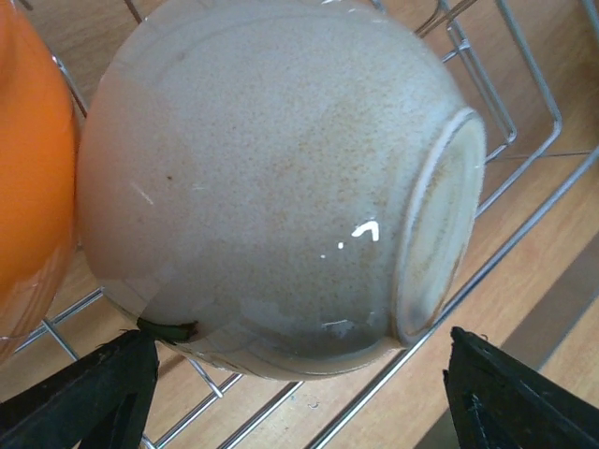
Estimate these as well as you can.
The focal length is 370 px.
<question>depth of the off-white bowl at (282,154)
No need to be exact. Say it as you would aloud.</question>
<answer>seven centimetres</answer>
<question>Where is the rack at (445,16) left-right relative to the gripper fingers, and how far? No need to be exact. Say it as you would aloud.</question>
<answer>right: ten centimetres</answer>
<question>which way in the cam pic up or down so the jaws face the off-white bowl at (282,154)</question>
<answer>up</answer>
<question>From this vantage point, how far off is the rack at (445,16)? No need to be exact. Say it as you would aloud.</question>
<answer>twenty-four centimetres</answer>
